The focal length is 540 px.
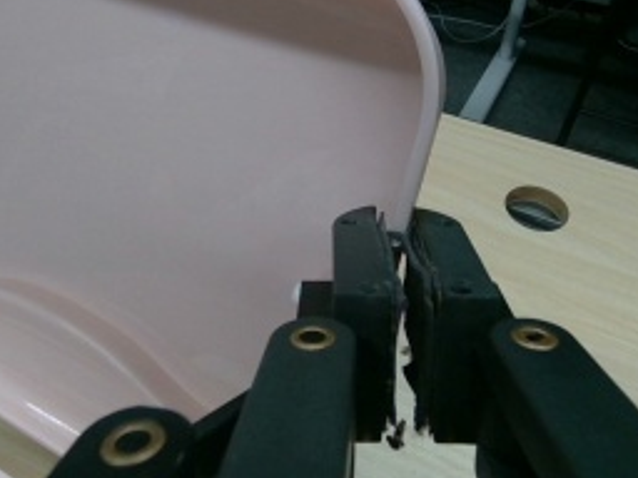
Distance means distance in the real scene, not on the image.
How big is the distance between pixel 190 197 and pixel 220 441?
0.12 m

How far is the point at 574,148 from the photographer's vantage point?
142.3 centimetres

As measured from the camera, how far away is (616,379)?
324mm

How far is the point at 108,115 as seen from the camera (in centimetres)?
18.4

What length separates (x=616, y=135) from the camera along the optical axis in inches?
57.19

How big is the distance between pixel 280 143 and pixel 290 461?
118mm

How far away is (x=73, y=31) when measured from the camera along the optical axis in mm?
181

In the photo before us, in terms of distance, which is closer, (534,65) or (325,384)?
(325,384)

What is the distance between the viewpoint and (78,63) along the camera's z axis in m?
0.18

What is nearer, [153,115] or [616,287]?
[153,115]

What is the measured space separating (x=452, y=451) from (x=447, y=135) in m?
0.28

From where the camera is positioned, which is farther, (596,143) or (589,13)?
(589,13)

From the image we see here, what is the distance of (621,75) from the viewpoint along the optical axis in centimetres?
164.0

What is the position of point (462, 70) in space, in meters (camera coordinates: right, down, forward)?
(0.448, -0.525, 1.649)

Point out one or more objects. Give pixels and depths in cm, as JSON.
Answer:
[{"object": "lid", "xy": [130, 145], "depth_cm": 18.3}]

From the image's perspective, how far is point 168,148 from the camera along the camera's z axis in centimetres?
17.7

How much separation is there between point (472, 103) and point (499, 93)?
128 millimetres

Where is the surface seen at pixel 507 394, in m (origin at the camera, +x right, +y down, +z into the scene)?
(0.023, 0.019, 0.065)
